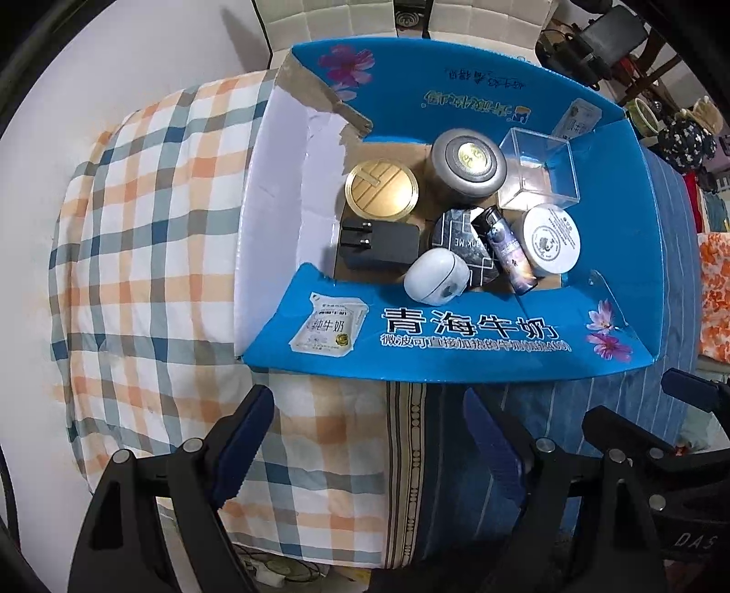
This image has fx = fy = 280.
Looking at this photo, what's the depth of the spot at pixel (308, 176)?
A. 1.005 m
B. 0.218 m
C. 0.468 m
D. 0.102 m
B
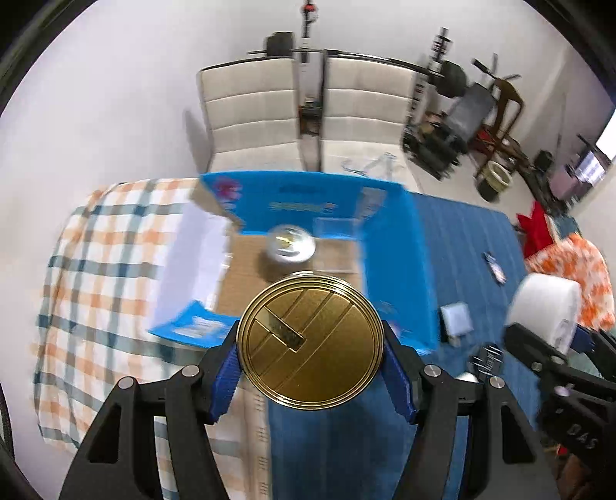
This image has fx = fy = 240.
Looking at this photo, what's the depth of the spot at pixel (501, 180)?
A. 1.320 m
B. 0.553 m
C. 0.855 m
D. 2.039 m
A
